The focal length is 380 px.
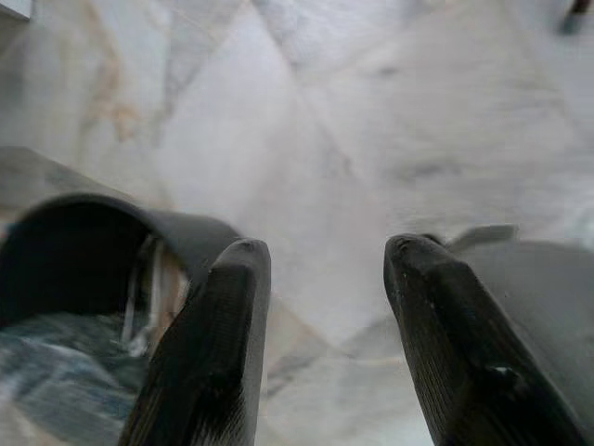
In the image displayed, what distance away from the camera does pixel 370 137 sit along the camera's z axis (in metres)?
0.604

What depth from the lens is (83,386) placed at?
0.471 m

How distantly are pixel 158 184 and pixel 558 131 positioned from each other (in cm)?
67.5

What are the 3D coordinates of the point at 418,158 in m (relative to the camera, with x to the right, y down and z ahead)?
(0.185, -0.097, 0.587)

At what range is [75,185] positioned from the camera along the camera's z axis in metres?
0.821

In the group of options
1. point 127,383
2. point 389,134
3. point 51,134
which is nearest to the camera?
point 127,383

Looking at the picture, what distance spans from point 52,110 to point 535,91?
3.031ft

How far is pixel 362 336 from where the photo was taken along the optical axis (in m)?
0.632

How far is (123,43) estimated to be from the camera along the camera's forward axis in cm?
72.3

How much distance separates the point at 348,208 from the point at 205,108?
311 mm

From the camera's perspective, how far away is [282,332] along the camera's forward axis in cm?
67.3

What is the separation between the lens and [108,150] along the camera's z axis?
2.547 ft

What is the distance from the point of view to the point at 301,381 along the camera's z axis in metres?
0.672

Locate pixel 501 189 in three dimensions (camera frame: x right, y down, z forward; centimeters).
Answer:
(30.1, -4.8, 56.0)

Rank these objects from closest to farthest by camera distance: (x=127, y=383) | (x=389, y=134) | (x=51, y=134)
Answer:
(x=127, y=383) < (x=389, y=134) < (x=51, y=134)

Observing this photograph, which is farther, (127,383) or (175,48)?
(175,48)

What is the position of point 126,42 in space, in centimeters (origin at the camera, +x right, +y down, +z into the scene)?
(-32.7, -34.0, 72.0)

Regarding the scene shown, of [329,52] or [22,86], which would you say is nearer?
[329,52]

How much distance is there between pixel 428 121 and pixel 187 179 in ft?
1.408

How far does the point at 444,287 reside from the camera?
6.7cm

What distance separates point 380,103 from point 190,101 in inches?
13.22

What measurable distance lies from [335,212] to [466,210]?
201 mm
